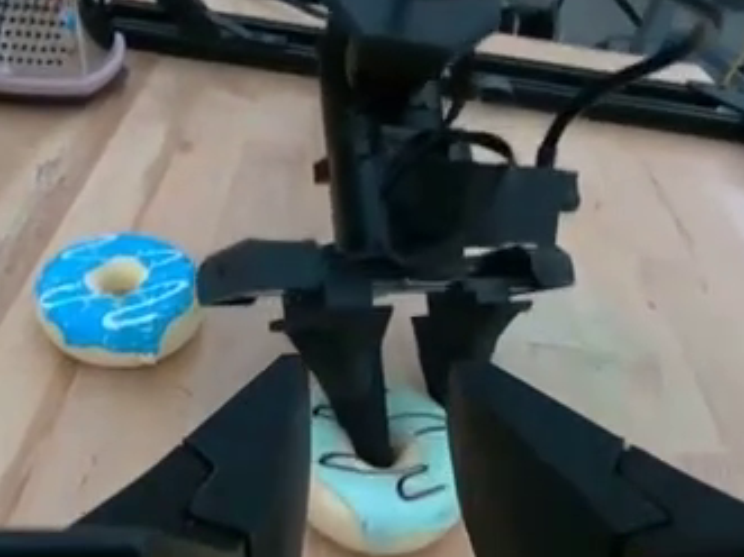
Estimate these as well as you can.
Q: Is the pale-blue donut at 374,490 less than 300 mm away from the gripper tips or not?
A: yes
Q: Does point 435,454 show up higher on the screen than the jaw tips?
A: no
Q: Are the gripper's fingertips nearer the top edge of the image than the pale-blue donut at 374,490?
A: yes
